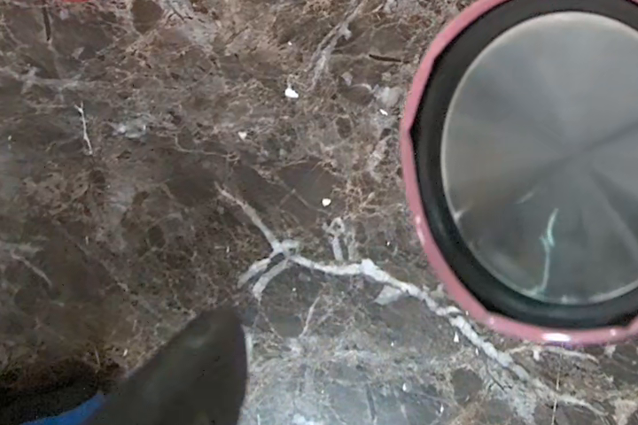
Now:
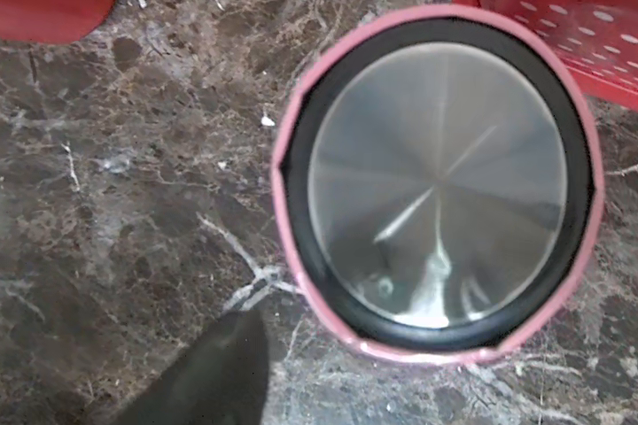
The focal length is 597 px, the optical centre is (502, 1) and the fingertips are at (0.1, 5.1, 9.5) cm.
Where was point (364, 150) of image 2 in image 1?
[501, 118]
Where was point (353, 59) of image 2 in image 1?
[487, 24]
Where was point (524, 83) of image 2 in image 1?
out of view
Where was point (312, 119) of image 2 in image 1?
[444, 83]
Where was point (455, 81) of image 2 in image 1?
[596, 53]
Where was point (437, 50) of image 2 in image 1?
[575, 19]
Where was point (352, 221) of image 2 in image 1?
[485, 189]
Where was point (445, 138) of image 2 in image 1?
[584, 110]
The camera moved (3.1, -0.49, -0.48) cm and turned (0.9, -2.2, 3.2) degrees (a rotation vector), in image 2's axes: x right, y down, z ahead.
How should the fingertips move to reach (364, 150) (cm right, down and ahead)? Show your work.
Same point in image 1: (501, 118)
Lens distortion: small
With the camera's turn undone = (501, 118) rotated by (-0.9, 2.2, -3.2) degrees = (531, 127)
Disparity in x = 531 - 364 = 167 px
Pixels from centre = 531 - 502 = 29 px
Depth = (focal length × move right - pixels from centre × move ahead) / disparity = (597 × 3.1 - 29 × (-0.48)) / 167 = (1850.7 - (-13.92)) / 167 = 1864.62 / 167 = 11.2 cm
Right of the camera ≈ -2.6 cm
Down from the camera ≈ 2.6 cm
Offset = (right, down, depth) - fingertips = (-2.6, 2.6, 11.2) - (0.1, 5.1, 9.5) = (-2.7, -2.5, 1.7) cm
Is that point where the fingertips would close? no
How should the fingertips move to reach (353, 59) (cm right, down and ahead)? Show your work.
Same point in image 1: (487, 24)
Lens distortion: small
With the camera's turn undone = (487, 24) rotated by (-0.9, 2.2, -3.2) degrees = (511, 34)
Disparity in x = 511 - 353 = 158 px
Pixels from centre = 511 - 502 = 9 px
Depth = (focal length × move right - pixels from centre × move ahead) / disparity = (597 × 3.1 - 9 × (-0.48)) / 158 = (1850.7 - (-4.32)) / 158 = 1855.02 / 158 = 11.7 cm
Right of the camera = (x - centre x) × depth / focal length = (353 - 502) × 11.7 / 597 = -2.9 cm
Down from the camera = (y - centre y) × depth / focal length = (59 - 1) × 11.7 / 597 = 1.1 cm
Offset = (right, down, depth) - fingertips = (-2.9, 1.1, 11.7) - (0.1, 5.1, 9.5) = (-3.0, -4.0, 2.2) cm
Is that point where the fingertips would close? no
